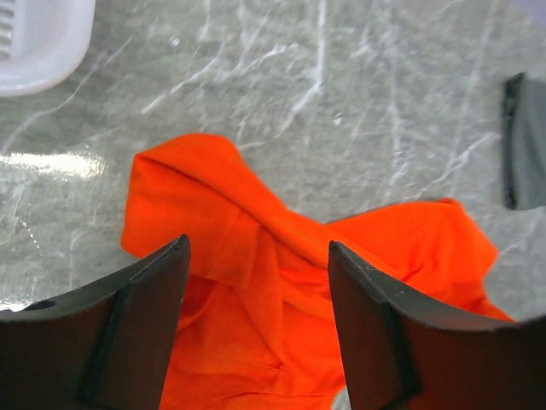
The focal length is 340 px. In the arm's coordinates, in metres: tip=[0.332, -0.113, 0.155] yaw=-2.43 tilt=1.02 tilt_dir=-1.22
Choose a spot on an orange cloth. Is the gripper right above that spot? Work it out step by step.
Orange cloth: at (257, 346)
Going straight down, the gripper lands at: (190, 235)
Offset right in the picture ≈ 0.067 m
Offset up in the picture ≈ -0.099 m
Picture right, in the arm's axes = (cos(yaw), sin(yaw)) = (cos(-2.43), sin(-2.43)) = (-0.757, -0.653)
Picture up, in the arm's axes = (-sin(yaw), cos(yaw)) = (0.653, -0.757)
Move = offset right · picture right + offset up · picture up = 0.067 · (-0.757, -0.653) + (-0.099) · (0.653, -0.757) = (-0.115, 0.031) m
New position = tip + move = (0.332, -0.113) + (-0.115, 0.031) = (0.217, -0.082) m
Length of the move = √((-0.115)² + 0.031²) = 0.119 m
Lined up (within 0.02 m)? 0.119 ≥ 0.02, so no
